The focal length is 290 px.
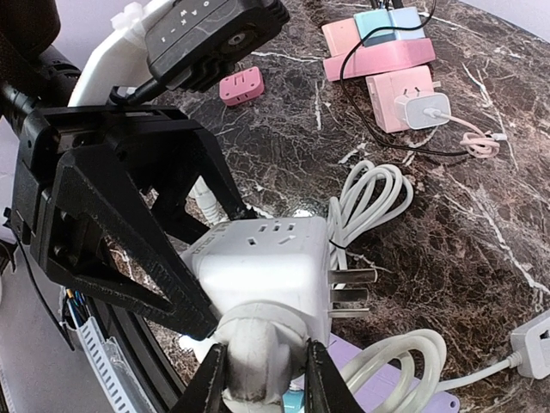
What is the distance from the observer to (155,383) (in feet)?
0.948

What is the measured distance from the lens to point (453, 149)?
0.275m

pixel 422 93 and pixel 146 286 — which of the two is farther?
pixel 146 286

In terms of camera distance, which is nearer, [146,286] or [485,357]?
[485,357]

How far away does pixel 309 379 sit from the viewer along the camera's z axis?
8.4 centimetres

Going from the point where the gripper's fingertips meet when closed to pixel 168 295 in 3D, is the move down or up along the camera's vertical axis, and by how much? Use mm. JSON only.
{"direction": "up", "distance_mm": 21}

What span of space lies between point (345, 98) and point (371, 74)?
6.9 centimetres

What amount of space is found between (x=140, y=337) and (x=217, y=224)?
10.61 inches

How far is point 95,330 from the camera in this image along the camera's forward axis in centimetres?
34.7

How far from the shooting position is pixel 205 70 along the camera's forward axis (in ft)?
0.343

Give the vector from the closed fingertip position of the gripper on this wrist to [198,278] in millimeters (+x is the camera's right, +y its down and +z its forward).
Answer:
(-25, -27, 7)

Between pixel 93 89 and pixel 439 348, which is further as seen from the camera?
pixel 439 348

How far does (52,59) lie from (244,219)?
145mm

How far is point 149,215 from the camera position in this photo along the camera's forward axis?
0.314 ft

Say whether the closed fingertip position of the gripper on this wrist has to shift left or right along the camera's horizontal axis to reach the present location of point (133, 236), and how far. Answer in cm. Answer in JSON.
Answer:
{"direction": "left", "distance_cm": 4.4}

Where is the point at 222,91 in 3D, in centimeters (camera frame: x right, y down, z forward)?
(-6.7, -17.1, 41.2)

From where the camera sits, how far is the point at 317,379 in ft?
0.239

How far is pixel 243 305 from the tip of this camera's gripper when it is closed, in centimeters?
2.0

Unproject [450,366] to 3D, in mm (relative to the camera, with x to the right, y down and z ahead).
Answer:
(164, 142, 202)

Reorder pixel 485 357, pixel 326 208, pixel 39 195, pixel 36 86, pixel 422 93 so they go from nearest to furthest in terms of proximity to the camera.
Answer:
pixel 39 195
pixel 36 86
pixel 485 357
pixel 422 93
pixel 326 208

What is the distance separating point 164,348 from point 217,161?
26.0 centimetres

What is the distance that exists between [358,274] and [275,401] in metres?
0.066

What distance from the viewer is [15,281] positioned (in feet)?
1.580

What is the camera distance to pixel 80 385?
0.322 metres

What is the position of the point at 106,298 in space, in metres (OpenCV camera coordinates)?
(-0.066, 0.038, 0.105)

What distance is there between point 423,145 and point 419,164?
0.082 ft

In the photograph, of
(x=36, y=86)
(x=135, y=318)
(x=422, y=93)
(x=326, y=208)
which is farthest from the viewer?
(x=135, y=318)
